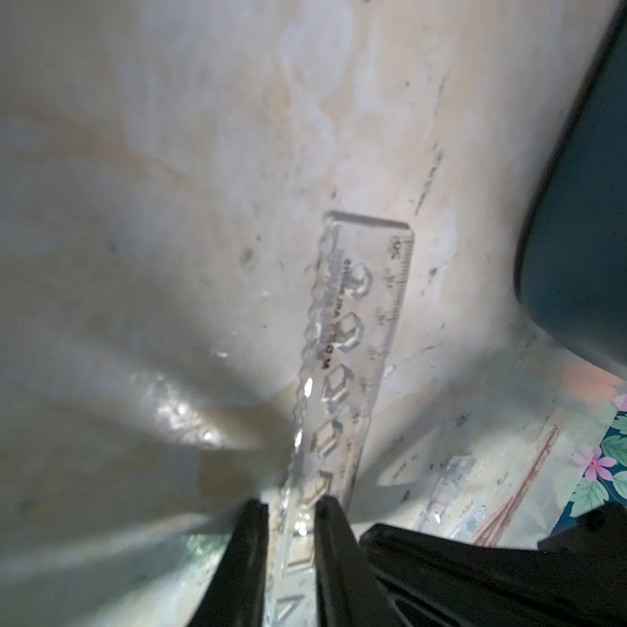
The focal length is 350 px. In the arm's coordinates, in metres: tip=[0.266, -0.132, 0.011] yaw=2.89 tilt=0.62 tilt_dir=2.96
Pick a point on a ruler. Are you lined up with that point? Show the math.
Ruler: at (366, 246)
Where the gripper would land if lowered vertically: (291, 506)
Offset right in the image ≈ 0.023 m
Offset up in the image ≈ 0.065 m
Image right, in the arm's axes = (cos(yaw), sin(yaw)) = (cos(2.89), sin(2.89)) = (-0.969, 0.249)
Image up, in the arm's axes = (-sin(yaw), cos(yaw)) = (-0.249, -0.969)
Move = offset right × image right + offset up × image up = 0.023 × (-0.969, 0.249) + 0.065 × (-0.249, -0.969) = (-0.038, -0.057) m
Goal = tip + move = (0.266, -0.132) + (-0.038, -0.057) = (0.228, -0.189) m
Length of the move = √((-0.038)² + (-0.057)²) = 0.069 m
Lined up (within 0.02 m)? 0.069 ≥ 0.02, so no
